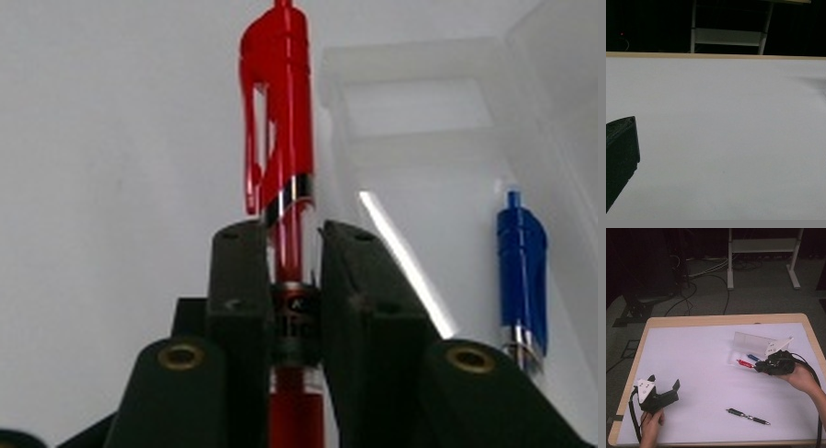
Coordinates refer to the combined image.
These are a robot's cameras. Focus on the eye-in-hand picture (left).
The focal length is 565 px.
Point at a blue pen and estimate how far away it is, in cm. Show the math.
Position in the image: (524, 267)
Endpoints: (500, 281), (544, 278)
Span in pixels = √((544 − 500)² + (281 − 278)²) = 44 px
True span ≈ 1.4 cm
Depth = focal length × true span ÷ span in pixels = 565 × 1.4 ÷ 44 = 18.0 cm
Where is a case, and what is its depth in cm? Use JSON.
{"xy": [596, 175], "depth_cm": 18.4}
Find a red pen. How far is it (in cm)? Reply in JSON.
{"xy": [278, 84], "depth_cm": 10.1}
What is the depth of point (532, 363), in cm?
17.2
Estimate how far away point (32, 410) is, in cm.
17.0
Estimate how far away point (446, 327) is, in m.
0.185
